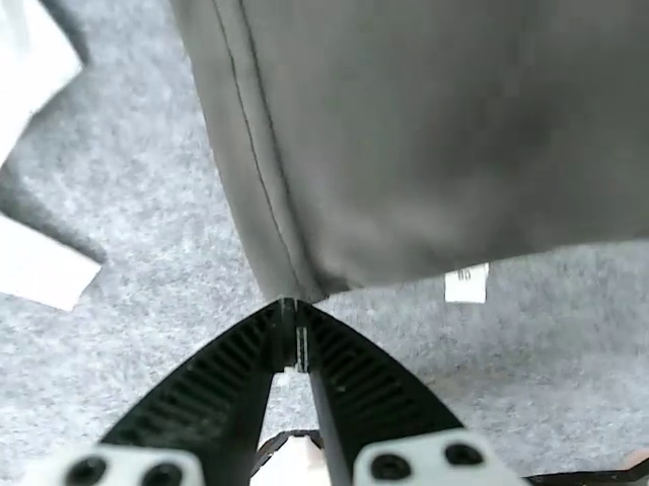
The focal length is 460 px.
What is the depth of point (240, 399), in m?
0.090
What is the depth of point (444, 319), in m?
0.198
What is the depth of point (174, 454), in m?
0.075
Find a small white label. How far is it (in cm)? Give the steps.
Pixel: (465, 284)
Endpoints: (444, 282), (486, 282)
Span in pixels = 486 - 444 = 42 px
Actual span ≈ 1.7 cm
Distance = focal length · actual span / span in pixels = 460 · 1.7 / 42 = 18.6 cm
